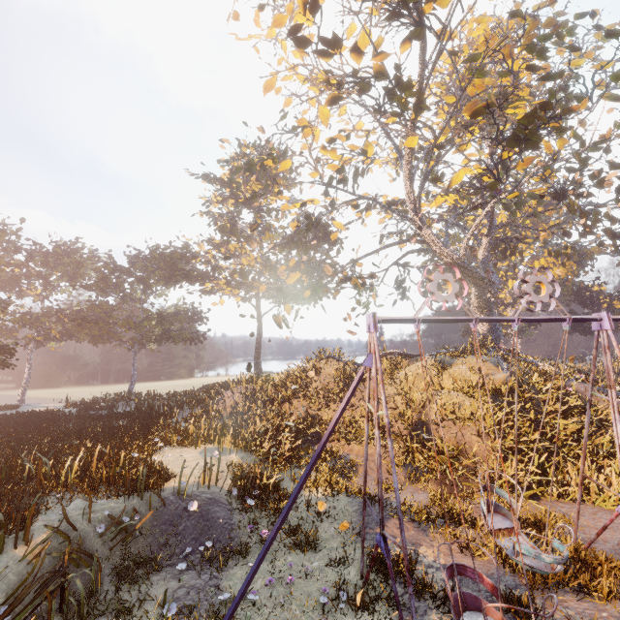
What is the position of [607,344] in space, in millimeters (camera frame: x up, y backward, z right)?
(-842, -7586, 7290)

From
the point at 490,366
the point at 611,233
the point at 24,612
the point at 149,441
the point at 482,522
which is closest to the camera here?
the point at 24,612

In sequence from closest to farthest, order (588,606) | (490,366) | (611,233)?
(588,606)
(490,366)
(611,233)

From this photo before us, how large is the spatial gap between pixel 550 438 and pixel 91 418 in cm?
2575

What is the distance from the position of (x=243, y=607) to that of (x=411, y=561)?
4.18m

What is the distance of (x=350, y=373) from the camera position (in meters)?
21.2

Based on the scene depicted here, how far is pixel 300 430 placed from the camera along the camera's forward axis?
712 inches

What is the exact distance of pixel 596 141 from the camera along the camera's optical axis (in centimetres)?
1577

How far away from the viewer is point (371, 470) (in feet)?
47.9

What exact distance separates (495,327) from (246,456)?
2085 centimetres

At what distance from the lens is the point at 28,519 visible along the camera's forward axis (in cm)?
734

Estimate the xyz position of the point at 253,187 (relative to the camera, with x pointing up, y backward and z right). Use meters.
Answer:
(15.94, -40.31, -7.37)

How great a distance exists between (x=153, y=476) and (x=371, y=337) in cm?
909

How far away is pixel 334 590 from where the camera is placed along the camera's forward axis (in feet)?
23.4

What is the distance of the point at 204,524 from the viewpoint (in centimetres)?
912

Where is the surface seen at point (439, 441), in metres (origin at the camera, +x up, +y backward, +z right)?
(-5.73, -13.53, 5.65)

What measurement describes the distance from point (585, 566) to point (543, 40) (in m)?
18.3

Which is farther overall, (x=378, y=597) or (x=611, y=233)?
(x=611, y=233)

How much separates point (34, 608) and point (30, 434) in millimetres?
14475

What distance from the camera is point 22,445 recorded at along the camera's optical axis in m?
14.4

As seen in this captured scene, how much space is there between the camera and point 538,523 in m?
9.84

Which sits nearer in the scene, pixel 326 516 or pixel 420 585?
pixel 420 585

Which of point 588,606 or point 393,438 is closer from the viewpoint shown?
point 588,606
